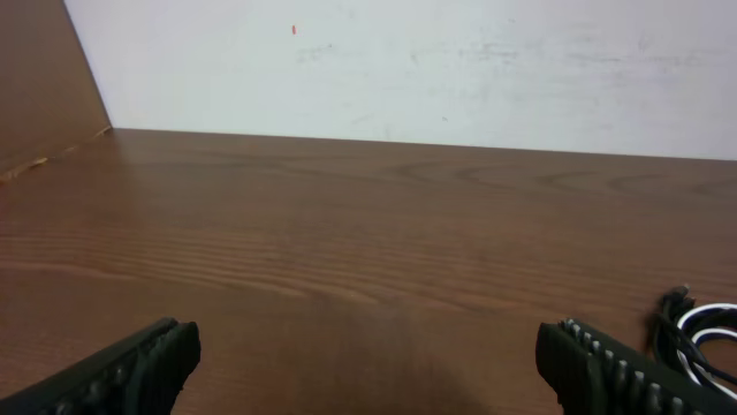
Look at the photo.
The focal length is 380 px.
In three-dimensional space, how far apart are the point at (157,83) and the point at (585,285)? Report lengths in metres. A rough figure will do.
0.67 metres.

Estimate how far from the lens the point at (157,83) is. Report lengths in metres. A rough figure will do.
0.61 metres.

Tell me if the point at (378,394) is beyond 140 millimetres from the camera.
Yes.

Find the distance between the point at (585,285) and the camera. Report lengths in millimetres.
340 millimetres.

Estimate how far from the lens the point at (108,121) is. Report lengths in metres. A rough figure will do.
0.66 metres.

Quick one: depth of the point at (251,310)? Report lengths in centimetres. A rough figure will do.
31 centimetres.

